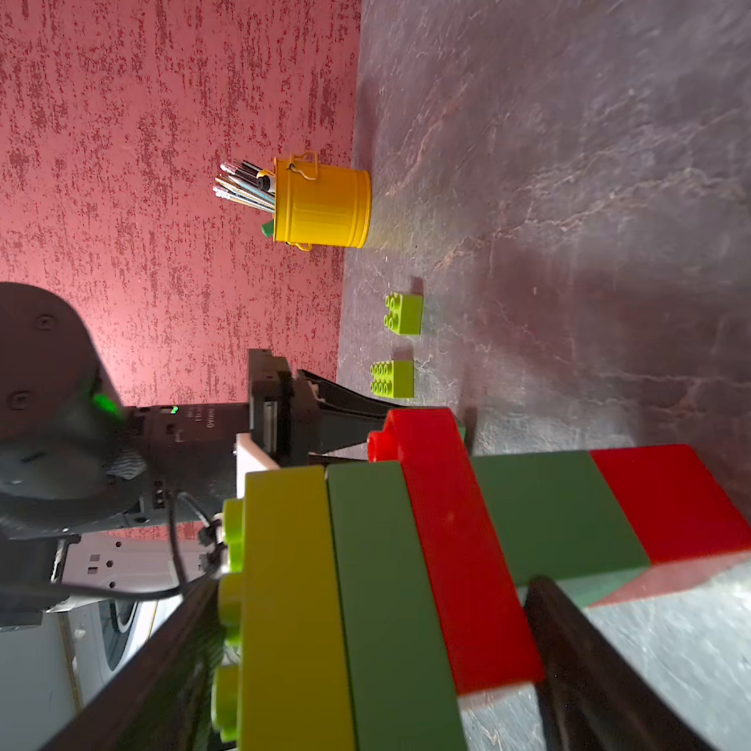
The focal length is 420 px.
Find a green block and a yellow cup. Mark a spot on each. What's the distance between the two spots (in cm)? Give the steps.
Green block: at (403, 689), depth ≈ 7.7 cm
Yellow cup: at (324, 196), depth ≈ 50.2 cm
Difference across the image ≈ 25.2 cm
Depth difference = 50.2 - 7.7 = 42.5 cm
Distance = √(difference across the image² + depth difference²) = √(25.2² + 42.5²) = 49.4 cm
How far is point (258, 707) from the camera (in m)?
0.072
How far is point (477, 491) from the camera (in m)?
0.107
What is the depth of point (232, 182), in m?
0.527
